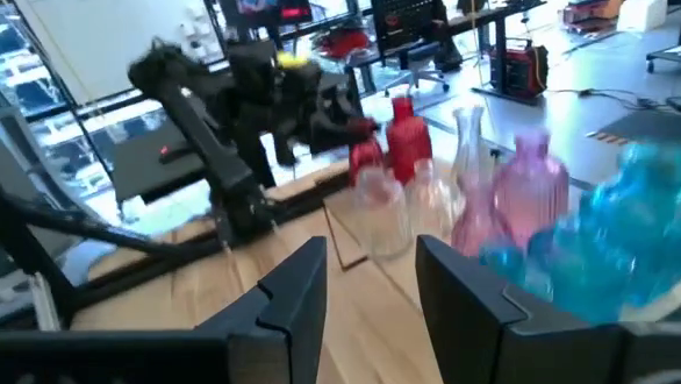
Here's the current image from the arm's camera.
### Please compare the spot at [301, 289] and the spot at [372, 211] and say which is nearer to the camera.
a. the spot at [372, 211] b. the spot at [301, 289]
b

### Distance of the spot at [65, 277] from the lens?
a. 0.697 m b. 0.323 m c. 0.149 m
a

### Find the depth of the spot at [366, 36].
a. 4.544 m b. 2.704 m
b

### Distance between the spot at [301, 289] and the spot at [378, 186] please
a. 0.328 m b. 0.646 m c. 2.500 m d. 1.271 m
a

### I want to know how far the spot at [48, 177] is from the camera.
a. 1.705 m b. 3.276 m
a

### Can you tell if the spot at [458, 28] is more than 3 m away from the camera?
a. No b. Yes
a

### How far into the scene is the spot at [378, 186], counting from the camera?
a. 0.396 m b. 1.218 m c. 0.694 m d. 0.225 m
a

